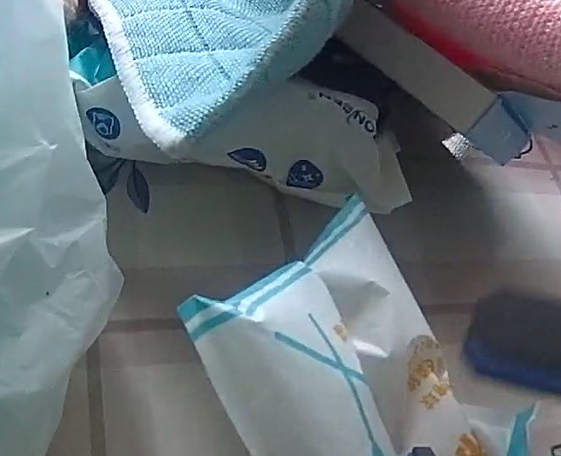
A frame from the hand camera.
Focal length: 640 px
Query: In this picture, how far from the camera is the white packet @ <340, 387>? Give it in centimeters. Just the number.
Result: 12.2
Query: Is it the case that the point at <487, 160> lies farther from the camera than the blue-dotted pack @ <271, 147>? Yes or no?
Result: Yes.
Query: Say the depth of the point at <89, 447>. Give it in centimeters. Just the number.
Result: 17.5
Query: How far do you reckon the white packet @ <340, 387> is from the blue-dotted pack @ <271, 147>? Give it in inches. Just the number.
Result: 4.2
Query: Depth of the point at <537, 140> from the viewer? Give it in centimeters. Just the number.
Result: 30.7
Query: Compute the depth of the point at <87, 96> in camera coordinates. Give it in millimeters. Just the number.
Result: 200
